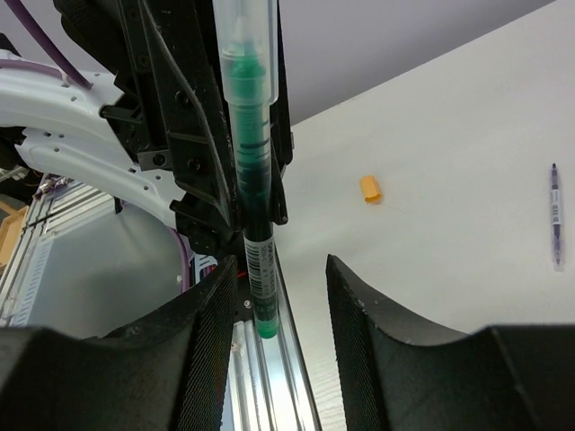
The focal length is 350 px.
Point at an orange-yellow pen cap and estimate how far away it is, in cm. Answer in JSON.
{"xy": [370, 186], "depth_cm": 49.1}
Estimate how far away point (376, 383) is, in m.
0.066
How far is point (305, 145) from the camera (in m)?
0.625
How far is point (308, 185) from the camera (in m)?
0.560
